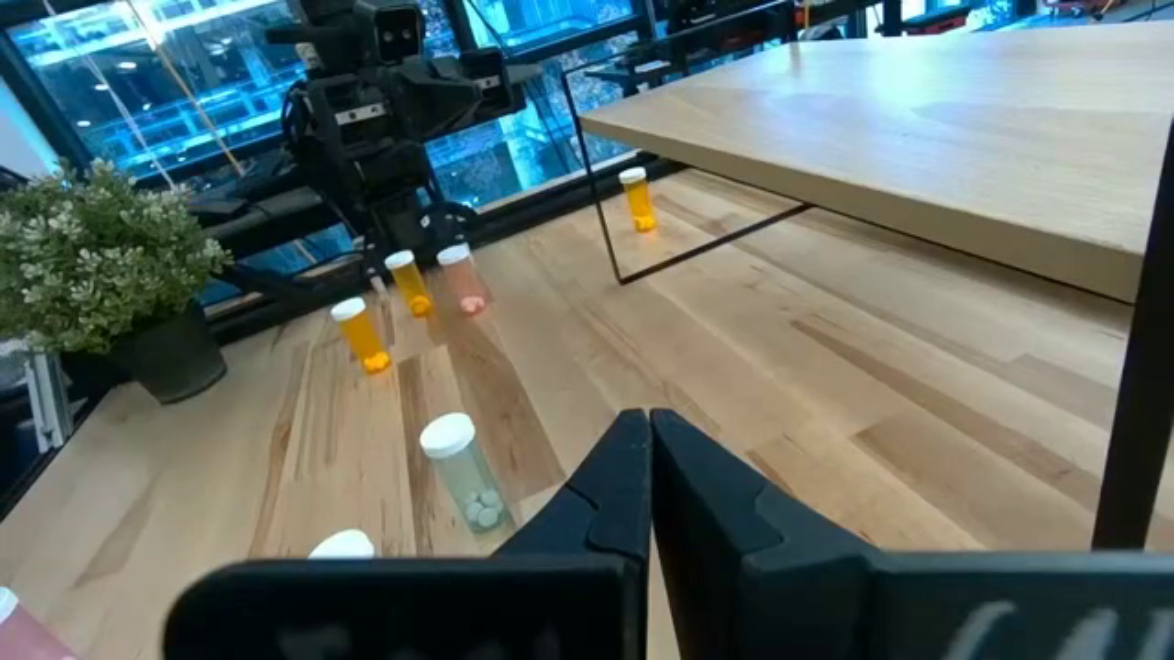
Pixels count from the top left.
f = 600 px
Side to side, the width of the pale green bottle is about 0.02 m.
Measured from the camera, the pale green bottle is 0.29 m away.
